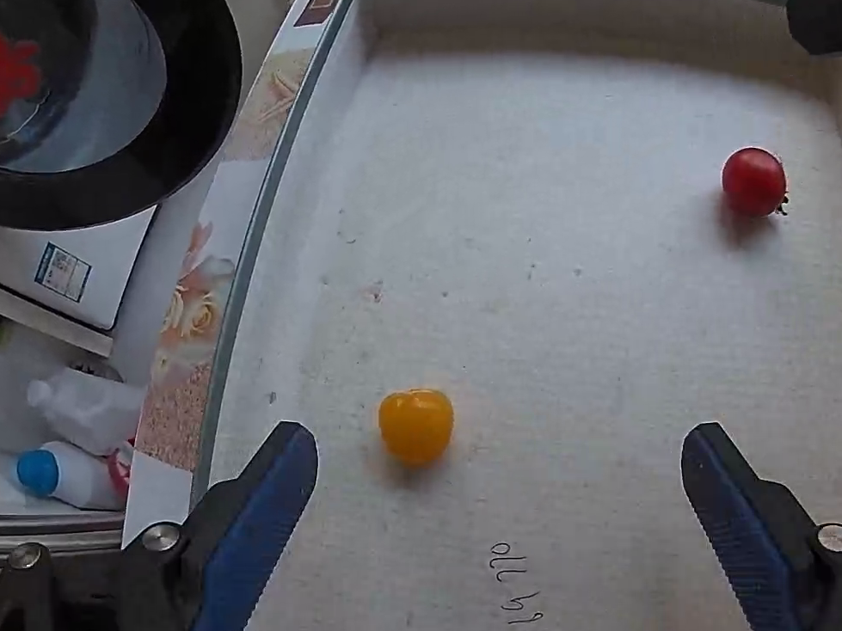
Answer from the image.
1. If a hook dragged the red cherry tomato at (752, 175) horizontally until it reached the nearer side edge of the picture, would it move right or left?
right
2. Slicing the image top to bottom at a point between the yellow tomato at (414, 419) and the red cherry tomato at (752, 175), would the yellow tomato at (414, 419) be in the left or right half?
left
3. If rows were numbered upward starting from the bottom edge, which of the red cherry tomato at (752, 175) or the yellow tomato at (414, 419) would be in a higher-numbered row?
the red cherry tomato
